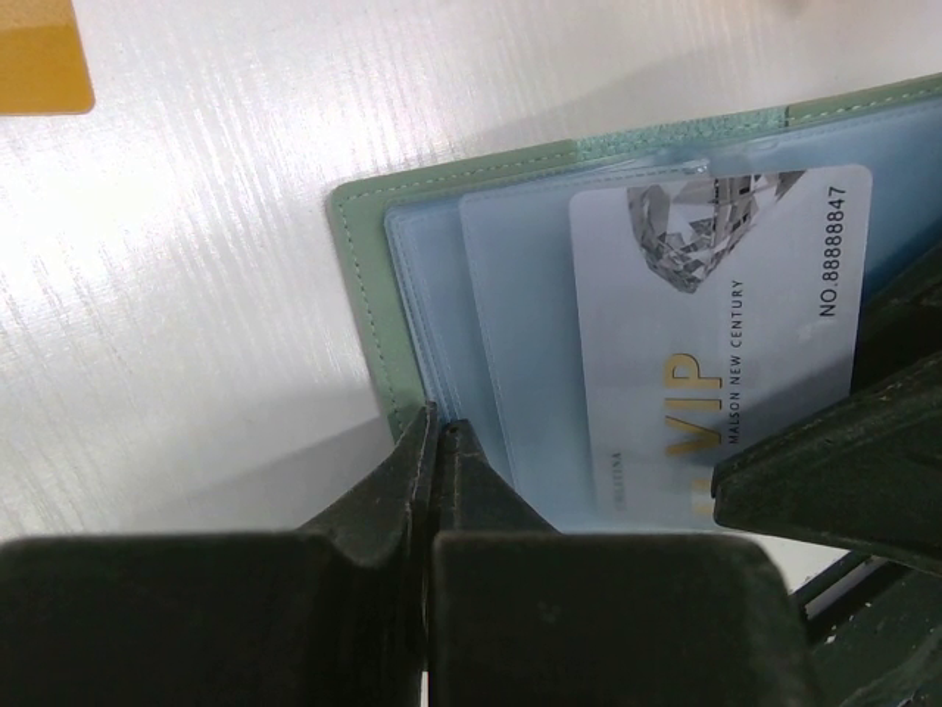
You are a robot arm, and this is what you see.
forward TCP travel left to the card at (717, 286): 0.008 metres
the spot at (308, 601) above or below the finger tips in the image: below
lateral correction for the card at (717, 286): 0.057 metres right
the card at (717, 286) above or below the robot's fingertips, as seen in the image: above
